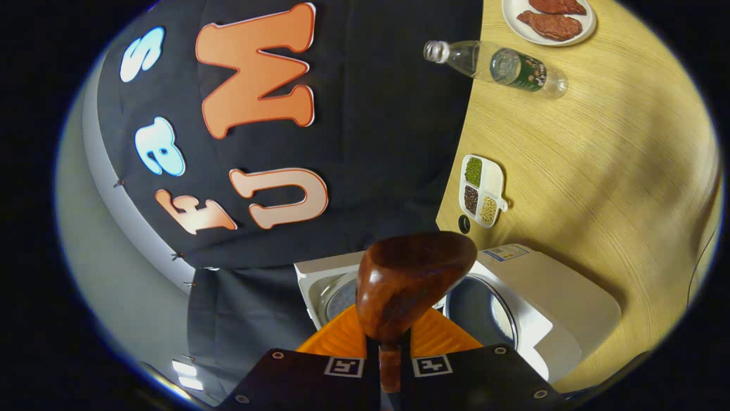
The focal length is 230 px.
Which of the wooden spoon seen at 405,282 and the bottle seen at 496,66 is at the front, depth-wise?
The wooden spoon

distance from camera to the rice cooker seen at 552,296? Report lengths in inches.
6.7 in

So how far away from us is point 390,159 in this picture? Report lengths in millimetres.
644 mm

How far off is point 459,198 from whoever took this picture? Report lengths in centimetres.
59.1 cm

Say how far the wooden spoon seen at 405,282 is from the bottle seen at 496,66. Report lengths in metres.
0.262 m

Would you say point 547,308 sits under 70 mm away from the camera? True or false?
False

